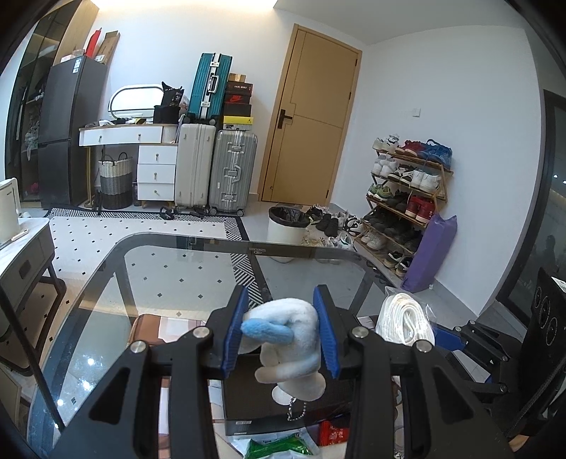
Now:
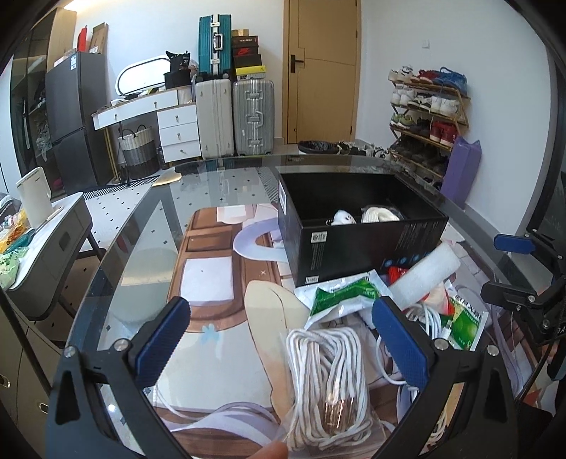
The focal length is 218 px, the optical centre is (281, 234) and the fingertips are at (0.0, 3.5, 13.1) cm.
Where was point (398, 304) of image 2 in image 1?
out of view
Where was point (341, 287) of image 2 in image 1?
[273, 440]
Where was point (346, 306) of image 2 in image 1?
[277, 456]
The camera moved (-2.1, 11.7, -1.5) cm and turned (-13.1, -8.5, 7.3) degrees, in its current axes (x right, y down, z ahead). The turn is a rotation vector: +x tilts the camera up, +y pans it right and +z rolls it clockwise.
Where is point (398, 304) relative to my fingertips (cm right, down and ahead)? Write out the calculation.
In image 1: out of view, so can't triangulate
Depth by eye ≈ 14.0 cm
Right of the camera ≈ 8.7 cm
Down from the camera ≈ 5.2 cm
Offset = (right, down, depth) − fingertips = (8.7, 5.2, 14.0) − (0.0, 3.5, 13.1) = (8.7, 1.7, 0.9) cm
Between the fingers? no
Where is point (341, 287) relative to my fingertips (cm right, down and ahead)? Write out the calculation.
In image 1: (273, 440)
Lens distortion: too large to triangulate
Depth by eye ≈ 18.8 cm
Right of the camera ≈ 5.4 cm
Down from the camera ≈ 4.8 cm
Offset = (right, down, depth) − fingertips = (5.4, 4.8, 18.8) − (0.0, 3.5, 13.1) = (5.4, 1.3, 5.7) cm
Between the fingers? no
